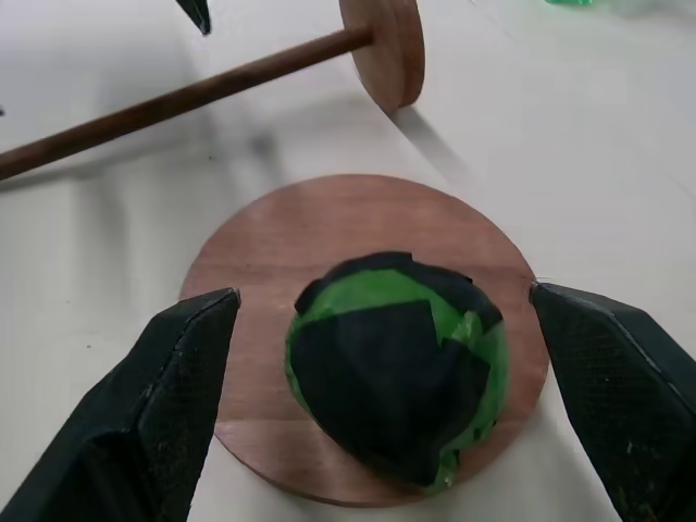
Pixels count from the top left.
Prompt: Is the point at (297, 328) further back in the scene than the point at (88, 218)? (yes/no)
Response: No.

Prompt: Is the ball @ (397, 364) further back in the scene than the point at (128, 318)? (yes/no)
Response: No.

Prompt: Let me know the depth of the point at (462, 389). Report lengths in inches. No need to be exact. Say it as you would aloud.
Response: Four inches.

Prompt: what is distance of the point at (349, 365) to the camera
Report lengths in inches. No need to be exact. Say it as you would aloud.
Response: Four inches.

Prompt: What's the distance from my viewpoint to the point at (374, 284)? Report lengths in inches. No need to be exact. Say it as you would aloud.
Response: Four inches.

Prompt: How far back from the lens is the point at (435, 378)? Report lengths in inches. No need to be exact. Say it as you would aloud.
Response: Four inches.

